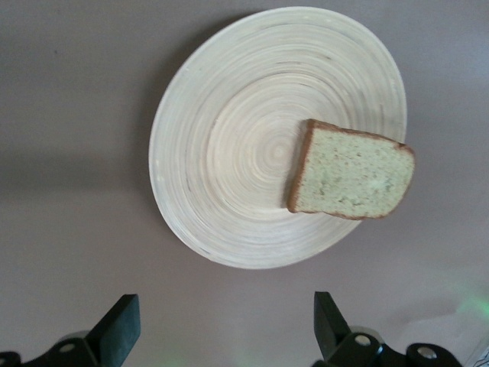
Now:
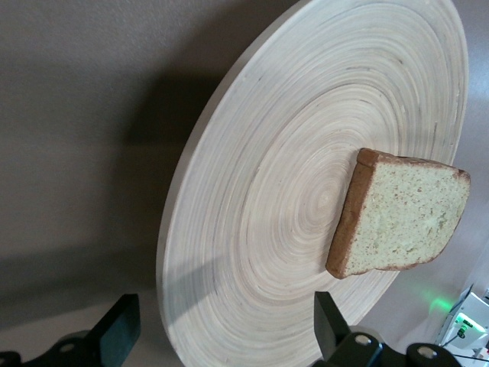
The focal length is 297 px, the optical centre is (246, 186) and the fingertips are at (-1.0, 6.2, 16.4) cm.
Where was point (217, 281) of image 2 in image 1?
[190, 183]
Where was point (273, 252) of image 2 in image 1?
[237, 180]
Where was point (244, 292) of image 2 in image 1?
[213, 199]
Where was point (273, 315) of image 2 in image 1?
[237, 224]
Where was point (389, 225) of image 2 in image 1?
[332, 179]
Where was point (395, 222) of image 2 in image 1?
[338, 177]
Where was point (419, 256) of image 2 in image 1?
[367, 211]
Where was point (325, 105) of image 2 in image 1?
[266, 86]
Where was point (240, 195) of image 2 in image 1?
[203, 134]
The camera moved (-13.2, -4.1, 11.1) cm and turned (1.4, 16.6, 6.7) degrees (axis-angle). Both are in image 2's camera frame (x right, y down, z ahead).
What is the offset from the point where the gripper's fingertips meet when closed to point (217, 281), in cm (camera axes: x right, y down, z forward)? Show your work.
Match in image 1: (190, 183)
Lens distortion: small
Corrected for the turn = (190, 183) rotated by (-1.4, -16.6, -6.7) degrees = (94, 203)
Shift in x = 94 − 217 = -123 px
Pixels from centre = 94 − 246 = -152 px
Depth = (focal length × move right − pixels from centre × move ahead) / shift = (297 × (-13.2) − (-152) × 11.1) / (-123) = (-3920.4 − (-1687.2)) / (-123) = -2233.2 / (-123) = 18.2 cm
Right of the camera = (x − centre x) × depth / focal length = (217 − 246) × 18.2 / 297 = -1.8 cm
Down from the camera = (y − centre y) × depth / focal length = (281 − 186) × 18.2 / 297 = 5.8 cm
From the fingertips = (right, down, depth) − fingertips = (-1.8, 5.8, 18.2) − (-1.0, 6.2, 16.4) = (-0.8, -0.4, 1.8) cm
Would closing now pinch that exact spot? no
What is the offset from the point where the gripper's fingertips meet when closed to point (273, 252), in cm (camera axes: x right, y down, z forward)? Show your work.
Match in image 1: (237, 180)
Lens distortion: small
Corrected for the turn = (237, 180) rotated by (-1.4, -16.6, -6.7) degrees = (148, 194)
Shift in x = 148 − 273 = -125 px
Pixels from centre = 148 − 246 = -98 px
Depth = (focal length × move right − pixels from centre × move ahead) / shift = (297 × (-13.2) − (-98) × 11.1) / (-125) = (-3920.4 − (-1087.8)) / (-125) = -2832.6 / (-125) = 22.7 cm
Right of the camera = (x − centre x) × depth / focal length = (273 − 246) × 22.7 / 297 = 2.1 cm
Down from the camera = (y − centre y) × depth / focal length = (252 − 186) × 22.7 / 297 = 5.0 cm
From the fingertips = (right, down, depth) − fingertips = (2.1, 5.0, 22.7) − (-1.0, 6.2, 16.4) = (3.1, -1.2, 6.3) cm
Would closing now pinch that exact spot? no
